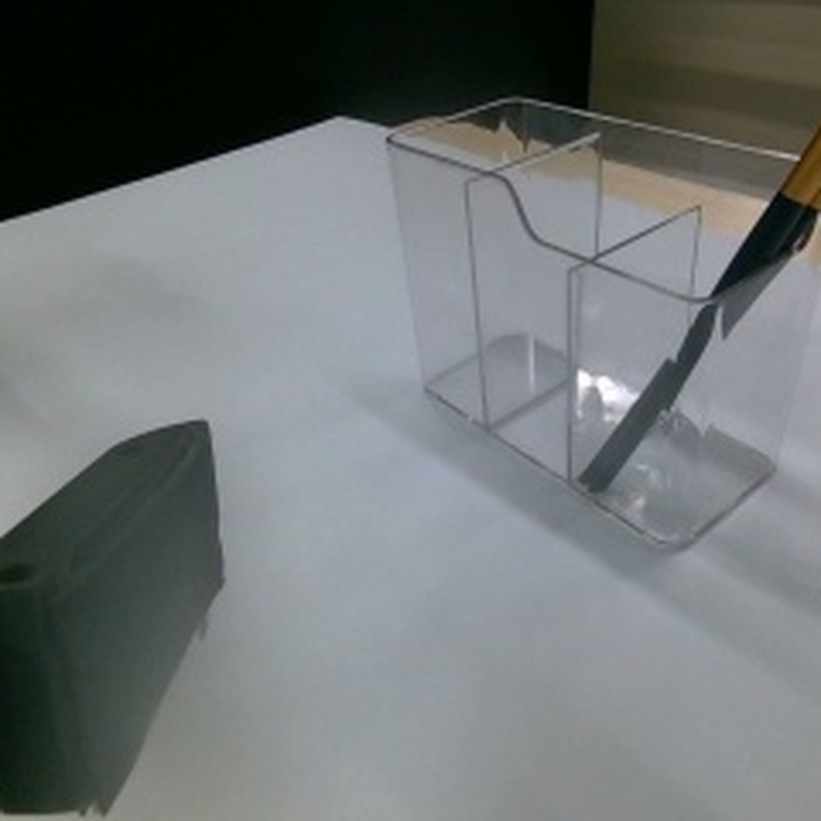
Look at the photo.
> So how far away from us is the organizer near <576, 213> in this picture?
Approximately 0.256 metres
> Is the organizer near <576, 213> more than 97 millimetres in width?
Yep
